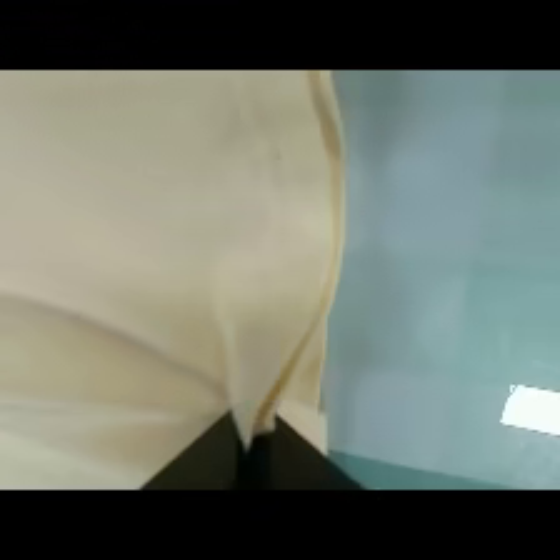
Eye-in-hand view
Point x=386, y=96 — depth? (in cm) A rough figure will do. Answer in a sentence.
Answer: The distance from the camera to point x=386, y=96 is 15 cm.
Point x=536, y=243 — depth? (in cm) A rough figure will do. Answer in a sentence.
Answer: The distance from the camera to point x=536, y=243 is 16 cm.
Point x=481, y=326 — depth? (in cm) A rough figure will do. Answer in a sentence.
Answer: The distance from the camera to point x=481, y=326 is 18 cm.
Point x=501, y=448 — depth? (in cm) A rough figure will do. Answer in a sentence.
Answer: The distance from the camera to point x=501, y=448 is 20 cm.
Point x=411, y=151 — depth? (in cm) A rough figure will do. Answer in a sentence.
Answer: The distance from the camera to point x=411, y=151 is 16 cm.
Point x=456, y=353 — depth? (in cm) A rough figure will do. Answer in a sentence.
Answer: The distance from the camera to point x=456, y=353 is 19 cm.
Using depth, how far is point x=411, y=151 from point x=323, y=456? (in cm) A rough figure will do. Answer in a sentence.
Answer: Taking depth into account, point x=411, y=151 and point x=323, y=456 are 9 cm apart.
Tell me the distance from the viewpoint to point x=323, y=456. (in cm) A rough figure will do. Answer in a sentence.
Answer: The z-distance from the camera to point x=323, y=456 is 15 cm.
